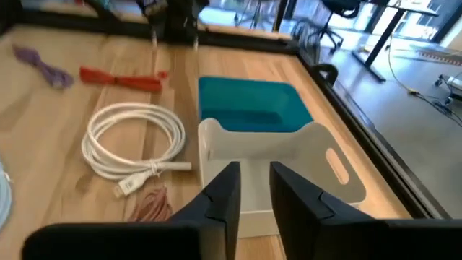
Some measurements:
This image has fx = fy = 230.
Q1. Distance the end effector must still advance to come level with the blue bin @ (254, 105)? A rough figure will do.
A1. 36 centimetres.

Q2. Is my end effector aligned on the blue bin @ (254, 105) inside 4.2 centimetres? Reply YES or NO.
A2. NO.

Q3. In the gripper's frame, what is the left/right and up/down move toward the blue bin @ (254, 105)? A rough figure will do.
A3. 3 centimetres to the right, then 6 centimetres down.

